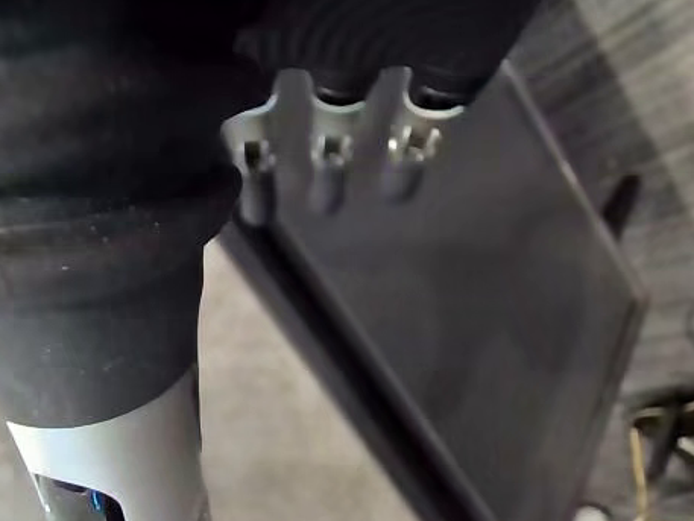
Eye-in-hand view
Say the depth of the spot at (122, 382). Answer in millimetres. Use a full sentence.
The distance between the lens and the spot at (122, 382) is 59 mm.
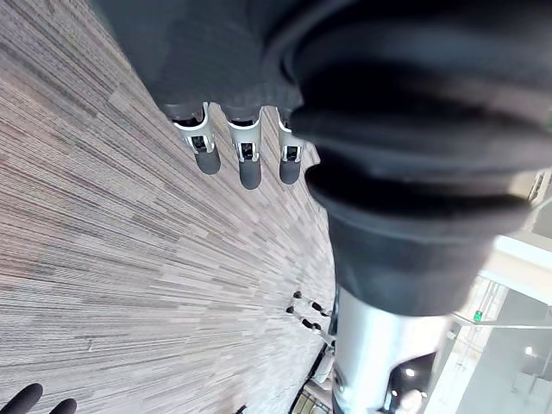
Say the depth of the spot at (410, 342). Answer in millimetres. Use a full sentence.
The distance between the lens and the spot at (410, 342) is 89 mm.
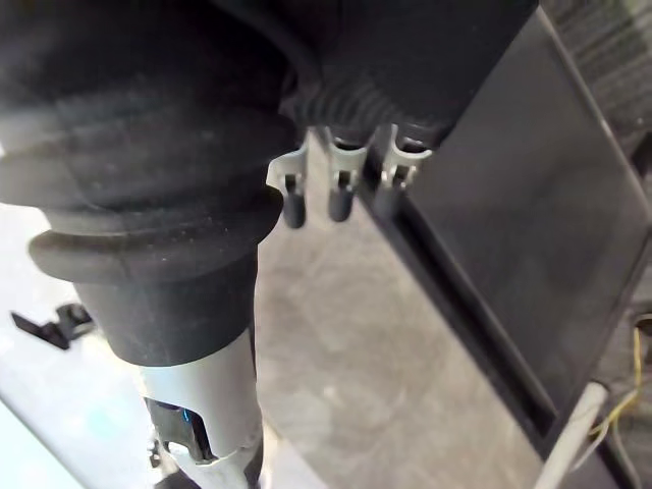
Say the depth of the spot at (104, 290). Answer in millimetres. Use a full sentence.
The distance between the lens and the spot at (104, 290) is 55 mm.
